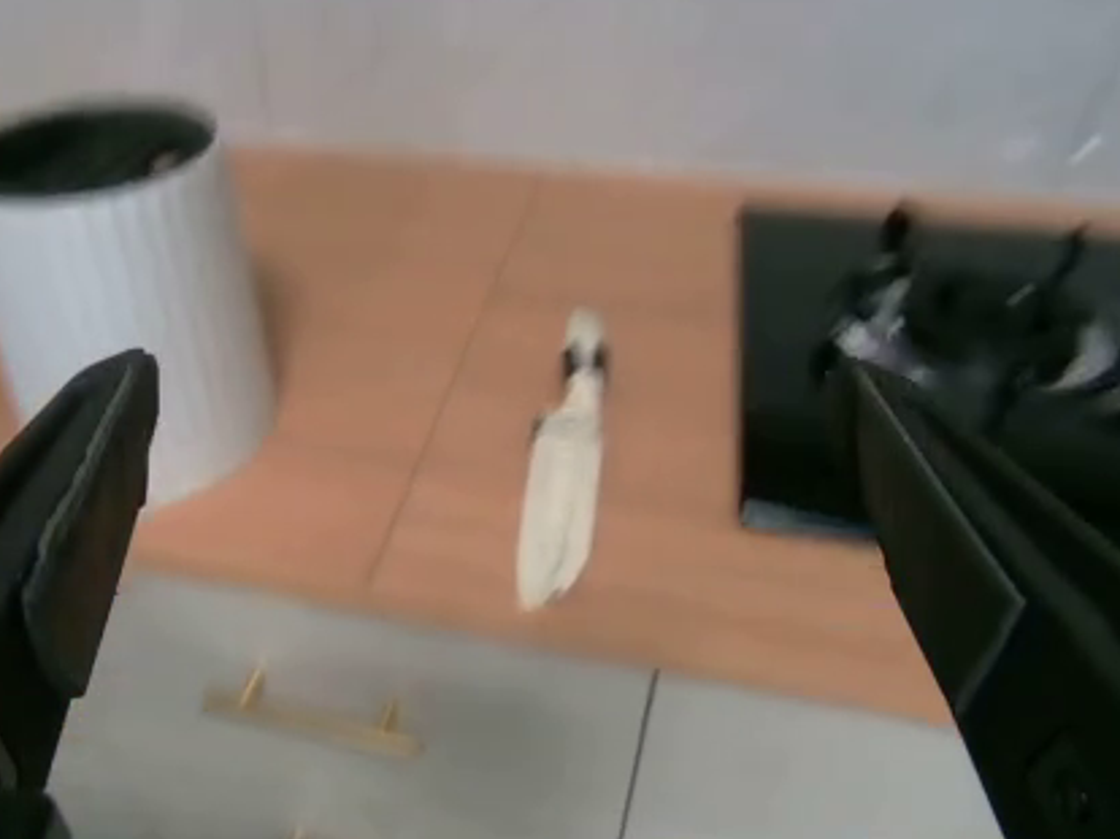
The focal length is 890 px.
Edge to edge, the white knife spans 3.9 centimetres.
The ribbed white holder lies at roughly 42.8 centimetres from the camera.
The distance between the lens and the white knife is 49.1 centimetres.
